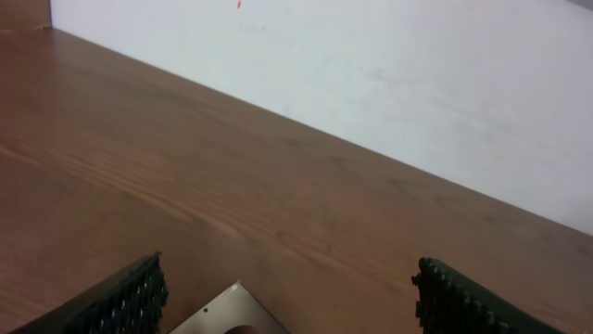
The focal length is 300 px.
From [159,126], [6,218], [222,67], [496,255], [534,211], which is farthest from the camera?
[534,211]

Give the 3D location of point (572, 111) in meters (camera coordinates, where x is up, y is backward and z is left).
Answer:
(0.104, -0.553, -0.507)

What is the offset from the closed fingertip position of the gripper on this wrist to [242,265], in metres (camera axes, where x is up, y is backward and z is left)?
(-0.061, -0.196, 0.054)

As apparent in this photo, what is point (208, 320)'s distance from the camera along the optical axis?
0.228 metres

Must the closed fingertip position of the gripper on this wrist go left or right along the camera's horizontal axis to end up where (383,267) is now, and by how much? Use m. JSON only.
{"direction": "right", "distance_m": 0.101}

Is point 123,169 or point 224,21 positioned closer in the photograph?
point 123,169

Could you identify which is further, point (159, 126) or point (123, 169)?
point (159, 126)

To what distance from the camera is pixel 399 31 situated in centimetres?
51.9

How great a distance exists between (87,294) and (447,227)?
50.8cm

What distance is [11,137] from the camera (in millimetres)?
322

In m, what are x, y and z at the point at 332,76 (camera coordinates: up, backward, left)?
(0.173, -0.572, -0.063)

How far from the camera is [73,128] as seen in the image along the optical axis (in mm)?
367

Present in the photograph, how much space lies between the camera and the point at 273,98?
0.606 m

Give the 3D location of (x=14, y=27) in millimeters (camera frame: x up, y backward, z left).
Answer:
(243, -519, 494)

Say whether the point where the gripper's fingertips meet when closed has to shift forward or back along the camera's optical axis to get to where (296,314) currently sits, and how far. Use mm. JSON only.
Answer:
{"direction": "forward", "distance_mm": 175}

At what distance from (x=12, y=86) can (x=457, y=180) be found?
2.550ft

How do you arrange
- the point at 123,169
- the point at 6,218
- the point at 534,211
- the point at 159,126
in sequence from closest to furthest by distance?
the point at 6,218 < the point at 123,169 < the point at 159,126 < the point at 534,211

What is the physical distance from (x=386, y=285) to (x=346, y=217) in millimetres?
105

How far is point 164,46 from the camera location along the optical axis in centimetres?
57.8

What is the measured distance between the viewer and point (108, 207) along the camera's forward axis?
0.292 meters

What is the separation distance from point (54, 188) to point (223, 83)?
1.231ft

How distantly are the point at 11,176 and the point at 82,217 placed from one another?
83mm

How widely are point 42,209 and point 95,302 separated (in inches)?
10.76

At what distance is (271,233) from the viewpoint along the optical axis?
34.1 centimetres

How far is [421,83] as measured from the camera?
1.834 feet

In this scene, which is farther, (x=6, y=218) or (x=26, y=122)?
(x=26, y=122)

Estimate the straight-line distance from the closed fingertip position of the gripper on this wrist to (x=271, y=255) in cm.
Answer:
22.8
